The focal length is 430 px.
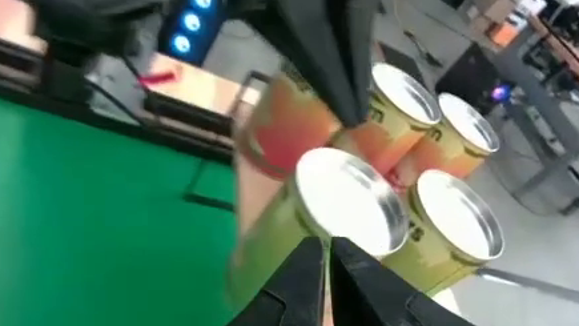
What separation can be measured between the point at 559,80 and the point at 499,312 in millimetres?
2459

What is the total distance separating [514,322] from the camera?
6.719 ft

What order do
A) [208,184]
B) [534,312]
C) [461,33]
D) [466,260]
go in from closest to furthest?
[466,260], [208,184], [534,312], [461,33]

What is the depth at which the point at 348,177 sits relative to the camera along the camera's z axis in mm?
229

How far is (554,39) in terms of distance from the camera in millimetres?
3342

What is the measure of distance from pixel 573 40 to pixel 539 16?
36.7 centimetres

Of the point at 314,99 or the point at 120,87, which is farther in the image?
the point at 120,87

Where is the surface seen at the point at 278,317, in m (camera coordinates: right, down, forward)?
(-0.002, 0.024, 0.065)

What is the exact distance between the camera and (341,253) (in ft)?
0.305

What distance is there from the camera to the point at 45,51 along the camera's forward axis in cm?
45.2

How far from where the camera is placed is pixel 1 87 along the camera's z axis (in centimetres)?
44.8

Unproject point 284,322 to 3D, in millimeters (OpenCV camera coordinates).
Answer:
(-1, 24, 64)

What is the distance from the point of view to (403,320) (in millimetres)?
64

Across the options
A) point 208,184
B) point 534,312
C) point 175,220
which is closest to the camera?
point 175,220

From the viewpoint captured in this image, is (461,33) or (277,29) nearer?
(277,29)

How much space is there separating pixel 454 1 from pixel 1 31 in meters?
4.990

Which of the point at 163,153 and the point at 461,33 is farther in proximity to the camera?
the point at 461,33

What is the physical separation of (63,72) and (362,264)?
0.457 m

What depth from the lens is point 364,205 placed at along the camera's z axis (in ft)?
0.722

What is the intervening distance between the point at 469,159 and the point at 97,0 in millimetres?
312

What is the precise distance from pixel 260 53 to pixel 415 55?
1887mm

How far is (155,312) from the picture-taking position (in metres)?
0.385

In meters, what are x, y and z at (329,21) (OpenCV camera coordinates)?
(0.018, -0.061, 0.193)
